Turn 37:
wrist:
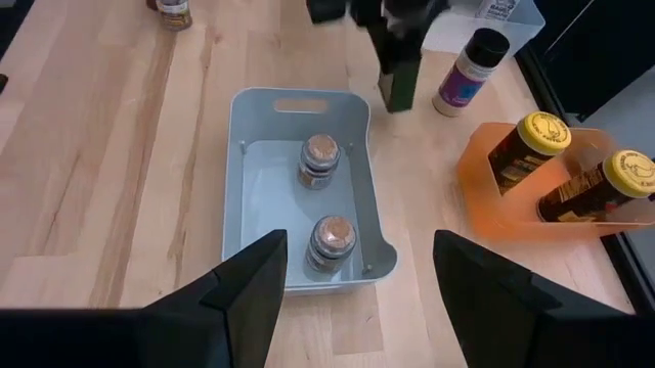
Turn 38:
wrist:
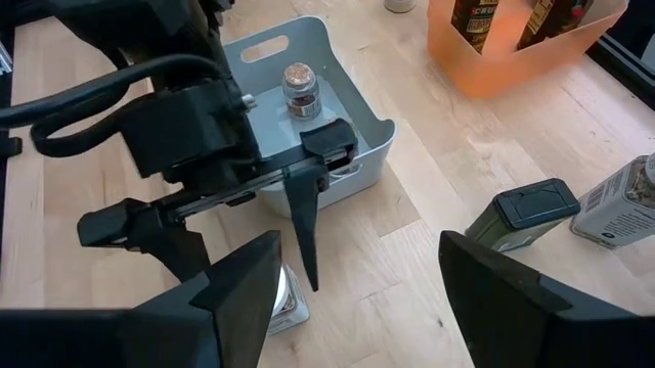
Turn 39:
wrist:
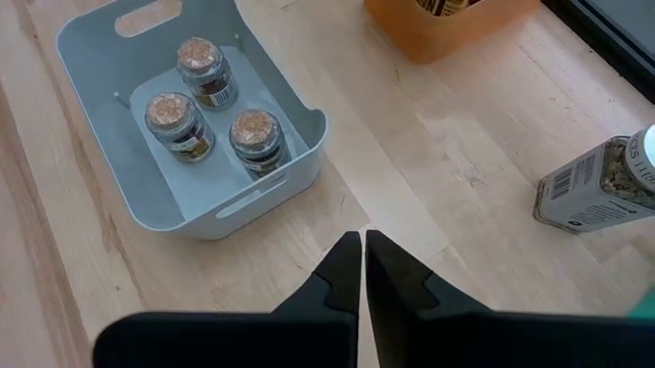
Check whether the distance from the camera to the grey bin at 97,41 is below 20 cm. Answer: no
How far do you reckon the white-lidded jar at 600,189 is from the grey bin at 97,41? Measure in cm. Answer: 38.7 cm
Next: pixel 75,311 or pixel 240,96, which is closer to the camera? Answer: pixel 75,311
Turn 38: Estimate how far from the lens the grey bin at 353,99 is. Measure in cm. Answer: 36.3 cm
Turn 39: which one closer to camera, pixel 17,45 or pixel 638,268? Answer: pixel 638,268
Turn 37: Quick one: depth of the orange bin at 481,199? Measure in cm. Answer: 36.1 cm
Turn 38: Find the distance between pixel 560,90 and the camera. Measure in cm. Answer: 39.2 cm
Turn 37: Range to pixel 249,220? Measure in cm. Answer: 34.1 cm
